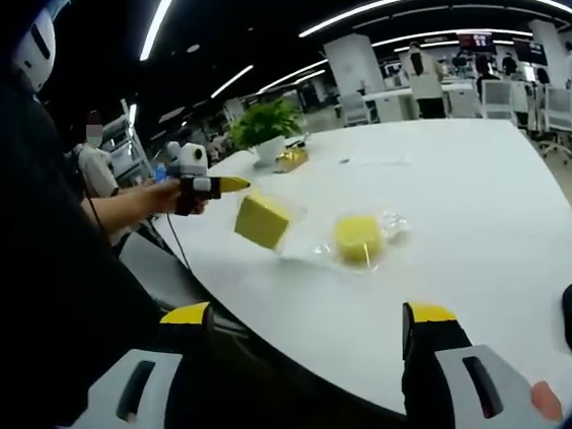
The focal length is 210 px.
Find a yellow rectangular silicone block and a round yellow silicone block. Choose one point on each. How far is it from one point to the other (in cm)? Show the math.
Yellow rectangular silicone block: at (263, 221), depth ≈ 32.9 cm
Round yellow silicone block: at (358, 238), depth ≈ 32.1 cm
Difference in the image plane ≈ 15.0 cm
Depth difference = 32.9 − 32.1 = 0.8 cm
Straight-line distance = √(difference in the image plane² + depth difference²) = √(15.0² + 0.8²) = 15.0 cm
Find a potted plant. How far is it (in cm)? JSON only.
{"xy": [263, 129], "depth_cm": 91.4}
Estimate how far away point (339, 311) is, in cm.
26.4
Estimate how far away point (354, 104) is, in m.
3.069
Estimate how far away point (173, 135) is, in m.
4.564
